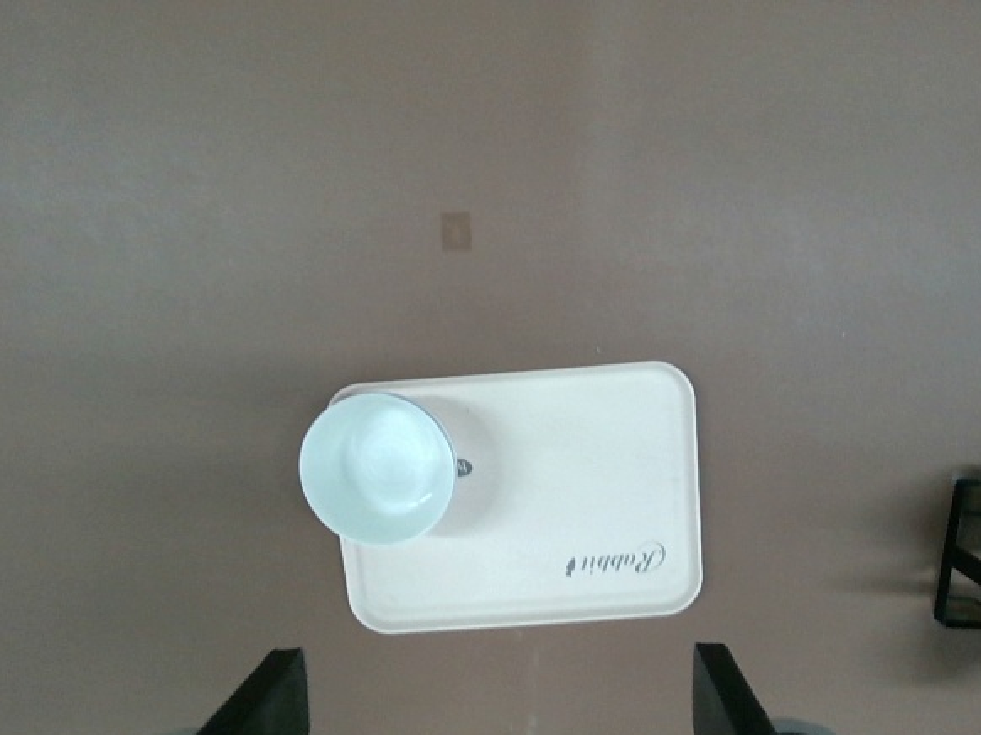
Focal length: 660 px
I need to center on the pale cup seen at column 380, row 469. Shift left or right? left
Tell me the along-axis distance from the gripper's tips to the pale cup seen at column 380, row 469. Use cm. Leave out the unit. 37.9
